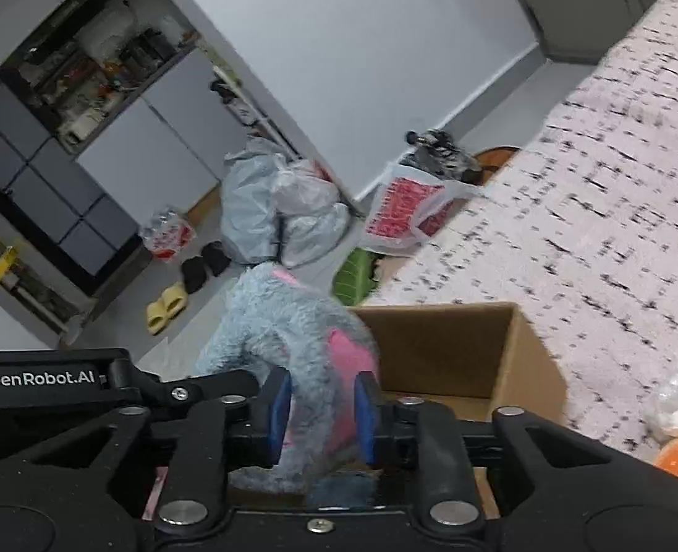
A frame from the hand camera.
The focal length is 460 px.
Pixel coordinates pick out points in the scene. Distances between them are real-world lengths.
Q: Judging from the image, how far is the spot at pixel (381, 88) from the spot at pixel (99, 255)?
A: 225 cm
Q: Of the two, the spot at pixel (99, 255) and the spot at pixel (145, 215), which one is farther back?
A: the spot at pixel (99, 255)
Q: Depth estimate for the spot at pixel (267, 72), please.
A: 113 cm
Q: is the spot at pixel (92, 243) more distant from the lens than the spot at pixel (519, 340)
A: yes
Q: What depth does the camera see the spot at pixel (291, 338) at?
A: 16 cm
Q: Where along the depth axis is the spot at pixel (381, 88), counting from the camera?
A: 125 cm
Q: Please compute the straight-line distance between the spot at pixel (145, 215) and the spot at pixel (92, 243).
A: 68 cm
